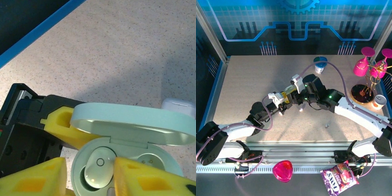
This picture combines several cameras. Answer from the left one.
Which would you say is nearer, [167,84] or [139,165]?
[139,165]

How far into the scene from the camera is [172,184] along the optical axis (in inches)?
2.55

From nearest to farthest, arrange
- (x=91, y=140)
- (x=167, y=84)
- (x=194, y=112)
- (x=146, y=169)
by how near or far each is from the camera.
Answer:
1. (x=146, y=169)
2. (x=91, y=140)
3. (x=194, y=112)
4. (x=167, y=84)

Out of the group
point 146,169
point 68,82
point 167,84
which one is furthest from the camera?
point 68,82

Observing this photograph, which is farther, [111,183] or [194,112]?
[194,112]

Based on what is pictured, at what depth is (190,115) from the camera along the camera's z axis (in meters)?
0.329

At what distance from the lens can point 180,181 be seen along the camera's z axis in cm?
6.7

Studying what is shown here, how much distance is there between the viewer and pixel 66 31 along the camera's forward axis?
55.6 centimetres

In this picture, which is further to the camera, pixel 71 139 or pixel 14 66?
pixel 14 66

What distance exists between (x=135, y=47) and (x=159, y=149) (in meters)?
0.398

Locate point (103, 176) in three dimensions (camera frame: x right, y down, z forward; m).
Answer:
(0.003, 0.040, 0.092)

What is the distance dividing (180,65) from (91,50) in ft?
0.731

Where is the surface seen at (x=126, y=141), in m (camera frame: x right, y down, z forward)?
(0.016, 0.025, 0.103)

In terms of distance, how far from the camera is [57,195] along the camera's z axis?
0.069m

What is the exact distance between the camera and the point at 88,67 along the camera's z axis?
464mm

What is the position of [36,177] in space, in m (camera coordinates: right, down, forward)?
(-0.024, 0.031, 0.069)

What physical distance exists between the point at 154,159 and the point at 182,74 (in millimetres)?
341

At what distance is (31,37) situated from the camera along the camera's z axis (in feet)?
1.966

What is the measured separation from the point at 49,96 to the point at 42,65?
415 millimetres

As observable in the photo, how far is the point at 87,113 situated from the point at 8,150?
0.069 meters

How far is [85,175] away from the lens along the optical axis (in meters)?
0.095

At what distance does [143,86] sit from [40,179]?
35.7 centimetres

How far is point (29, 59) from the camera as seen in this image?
0.535 metres
